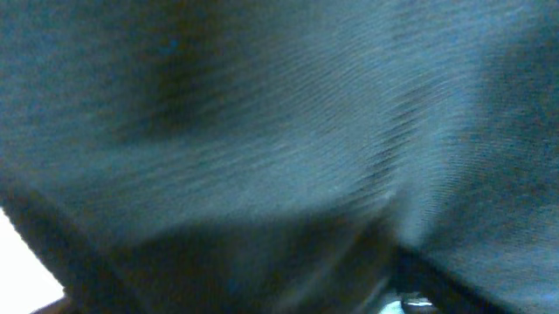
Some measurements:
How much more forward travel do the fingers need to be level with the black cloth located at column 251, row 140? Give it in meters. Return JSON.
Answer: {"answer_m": 0.009}
